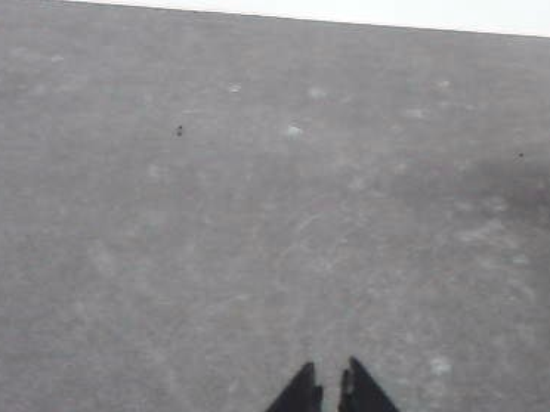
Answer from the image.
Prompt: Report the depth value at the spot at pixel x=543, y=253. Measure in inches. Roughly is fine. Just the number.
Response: 14

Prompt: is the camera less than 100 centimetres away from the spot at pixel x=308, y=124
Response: yes

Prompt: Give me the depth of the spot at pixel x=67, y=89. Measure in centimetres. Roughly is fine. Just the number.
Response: 52

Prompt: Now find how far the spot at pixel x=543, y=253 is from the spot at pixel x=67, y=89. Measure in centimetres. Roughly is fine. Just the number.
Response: 36

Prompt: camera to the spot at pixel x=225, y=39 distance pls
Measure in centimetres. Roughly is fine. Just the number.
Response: 64

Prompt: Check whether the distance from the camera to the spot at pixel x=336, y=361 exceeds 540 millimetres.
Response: no

